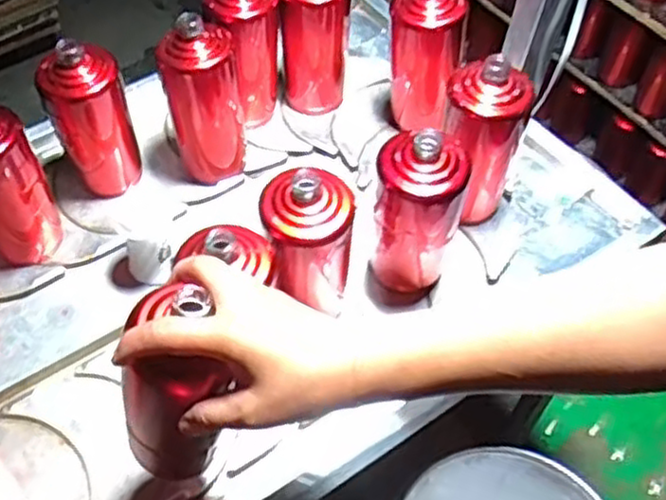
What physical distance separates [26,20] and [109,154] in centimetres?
139.0

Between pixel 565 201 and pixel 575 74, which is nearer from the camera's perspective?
pixel 565 201

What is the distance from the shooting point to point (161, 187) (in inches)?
34.26

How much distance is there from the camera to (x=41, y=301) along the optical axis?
29.82 inches

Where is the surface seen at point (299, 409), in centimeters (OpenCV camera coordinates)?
(-1.9, 9.1, 42.6)

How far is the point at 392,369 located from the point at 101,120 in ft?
1.619

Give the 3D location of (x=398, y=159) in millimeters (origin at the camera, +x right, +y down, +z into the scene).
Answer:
(57, -80, 656)

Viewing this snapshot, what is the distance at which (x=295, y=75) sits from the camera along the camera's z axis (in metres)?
0.915

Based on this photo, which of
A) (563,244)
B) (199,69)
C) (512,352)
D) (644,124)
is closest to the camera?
(512,352)

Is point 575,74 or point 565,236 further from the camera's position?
point 575,74

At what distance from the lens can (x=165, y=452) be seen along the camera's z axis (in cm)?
52.0

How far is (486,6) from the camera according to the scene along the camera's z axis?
1.759 meters

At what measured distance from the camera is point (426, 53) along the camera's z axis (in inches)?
34.72

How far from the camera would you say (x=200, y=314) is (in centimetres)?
44.3

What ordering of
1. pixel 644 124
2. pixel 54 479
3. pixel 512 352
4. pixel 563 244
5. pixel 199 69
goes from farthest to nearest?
1. pixel 644 124
2. pixel 563 244
3. pixel 199 69
4. pixel 54 479
5. pixel 512 352

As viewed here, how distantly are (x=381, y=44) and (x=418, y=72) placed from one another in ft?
0.511

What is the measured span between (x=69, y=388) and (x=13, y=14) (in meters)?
1.592

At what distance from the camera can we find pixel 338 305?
2.527 ft

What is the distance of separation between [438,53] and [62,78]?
1.415ft

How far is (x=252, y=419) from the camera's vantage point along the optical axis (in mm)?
433

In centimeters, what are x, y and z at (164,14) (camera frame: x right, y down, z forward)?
(-55.9, -78.2, 239.1)

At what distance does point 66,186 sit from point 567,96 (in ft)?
3.906

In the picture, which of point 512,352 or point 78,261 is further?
point 78,261
